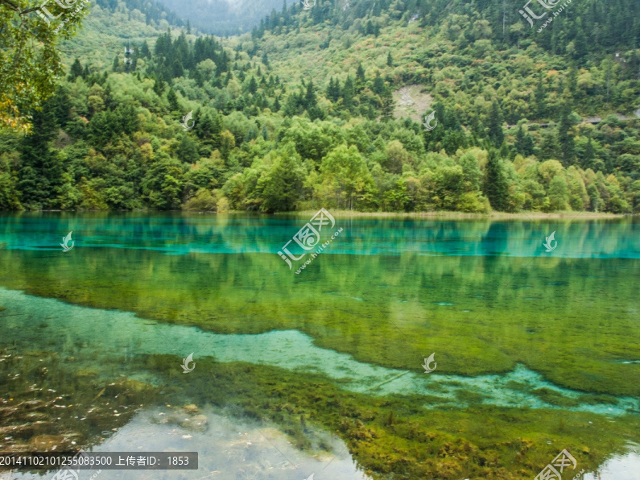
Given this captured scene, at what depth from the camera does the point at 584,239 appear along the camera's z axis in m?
47.4

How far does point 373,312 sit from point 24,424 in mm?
10767

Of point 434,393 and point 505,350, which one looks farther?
point 505,350

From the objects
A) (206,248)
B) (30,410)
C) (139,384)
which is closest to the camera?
(30,410)

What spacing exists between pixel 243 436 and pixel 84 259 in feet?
75.3

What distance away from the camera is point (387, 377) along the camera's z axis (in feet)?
33.8

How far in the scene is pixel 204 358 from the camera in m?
11.1

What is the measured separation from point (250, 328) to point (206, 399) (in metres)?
5.24

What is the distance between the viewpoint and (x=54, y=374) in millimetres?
9628

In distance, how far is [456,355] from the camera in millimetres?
11837

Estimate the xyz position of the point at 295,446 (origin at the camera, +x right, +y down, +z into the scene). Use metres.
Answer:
(-0.36, 3.08, 7.19)

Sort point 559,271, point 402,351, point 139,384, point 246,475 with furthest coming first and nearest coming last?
point 559,271 > point 402,351 > point 139,384 > point 246,475

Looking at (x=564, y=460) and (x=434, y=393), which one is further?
(x=434, y=393)

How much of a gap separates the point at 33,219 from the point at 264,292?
5916 cm

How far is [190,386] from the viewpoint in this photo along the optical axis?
9376 millimetres

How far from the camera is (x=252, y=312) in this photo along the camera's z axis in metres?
16.0

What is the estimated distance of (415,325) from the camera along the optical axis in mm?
14444

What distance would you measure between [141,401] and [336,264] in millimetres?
19251

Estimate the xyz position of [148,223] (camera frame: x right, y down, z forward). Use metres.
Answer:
(-22.32, -2.15, 62.32)

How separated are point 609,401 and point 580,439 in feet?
6.95

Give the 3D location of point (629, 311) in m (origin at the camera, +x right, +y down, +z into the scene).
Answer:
(10.74, 2.47, 16.96)

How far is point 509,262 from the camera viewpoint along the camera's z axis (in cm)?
2907

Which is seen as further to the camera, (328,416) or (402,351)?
(402,351)
